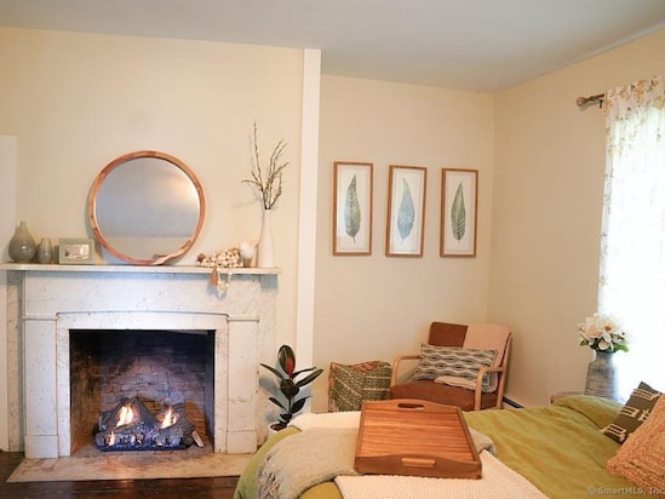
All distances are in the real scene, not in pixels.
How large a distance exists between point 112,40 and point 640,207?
3403 mm

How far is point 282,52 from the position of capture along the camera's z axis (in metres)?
3.62

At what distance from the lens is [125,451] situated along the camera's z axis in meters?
3.46

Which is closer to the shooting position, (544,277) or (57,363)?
(57,363)

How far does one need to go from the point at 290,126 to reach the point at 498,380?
241 centimetres

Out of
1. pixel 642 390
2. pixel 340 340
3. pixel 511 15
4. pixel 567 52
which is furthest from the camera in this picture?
pixel 340 340

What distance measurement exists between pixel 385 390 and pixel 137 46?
9.82 ft

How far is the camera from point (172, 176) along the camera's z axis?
11.4 ft

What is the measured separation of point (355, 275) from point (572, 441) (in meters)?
2.52

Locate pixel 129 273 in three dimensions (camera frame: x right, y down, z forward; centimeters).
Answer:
(-130, 15, 339)

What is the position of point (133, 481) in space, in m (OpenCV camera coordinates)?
(-1.15, 1.34, 3.07)

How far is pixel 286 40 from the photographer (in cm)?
347

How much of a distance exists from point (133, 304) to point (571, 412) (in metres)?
2.55

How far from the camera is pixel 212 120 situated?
3555 millimetres

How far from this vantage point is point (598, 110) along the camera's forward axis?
3.59 metres

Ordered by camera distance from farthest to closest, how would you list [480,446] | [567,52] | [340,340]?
[340,340]
[567,52]
[480,446]

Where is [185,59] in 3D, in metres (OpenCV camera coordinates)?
(-0.96, -1.24, 3.51)

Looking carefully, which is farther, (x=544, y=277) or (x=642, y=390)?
(x=544, y=277)

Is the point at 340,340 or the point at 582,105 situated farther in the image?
the point at 340,340

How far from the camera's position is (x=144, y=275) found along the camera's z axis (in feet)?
11.2

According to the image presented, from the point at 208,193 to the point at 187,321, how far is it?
2.81ft

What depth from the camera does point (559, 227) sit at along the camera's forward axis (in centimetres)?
394

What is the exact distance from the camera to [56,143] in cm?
339
